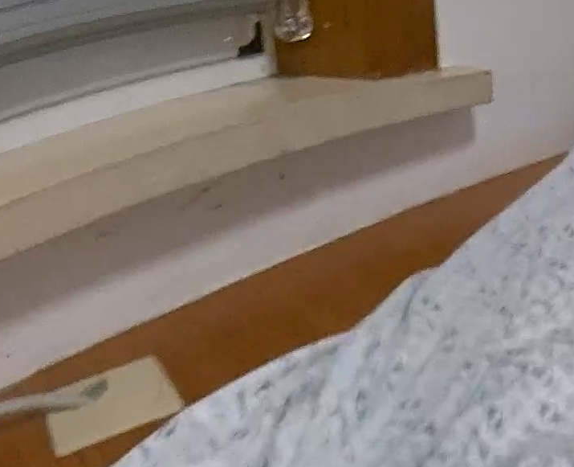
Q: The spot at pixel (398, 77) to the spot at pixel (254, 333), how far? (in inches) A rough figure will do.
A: 9 inches
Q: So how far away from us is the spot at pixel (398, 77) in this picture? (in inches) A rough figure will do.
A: 17 inches
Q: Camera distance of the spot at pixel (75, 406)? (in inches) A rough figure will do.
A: 11 inches
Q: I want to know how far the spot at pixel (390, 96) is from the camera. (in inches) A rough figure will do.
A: 16 inches
